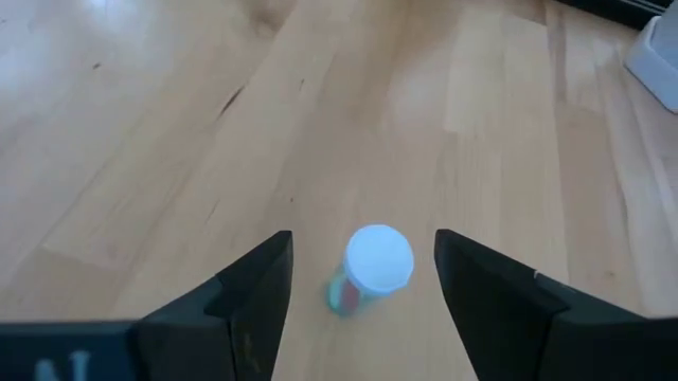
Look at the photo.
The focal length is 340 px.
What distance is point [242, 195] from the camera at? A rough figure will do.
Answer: 8 inches
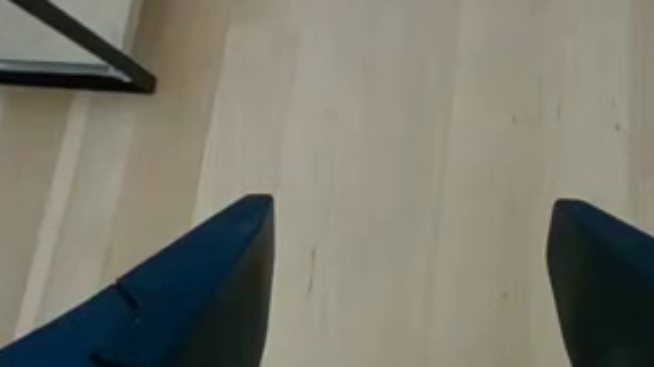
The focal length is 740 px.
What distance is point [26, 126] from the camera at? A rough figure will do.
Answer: 18 inches
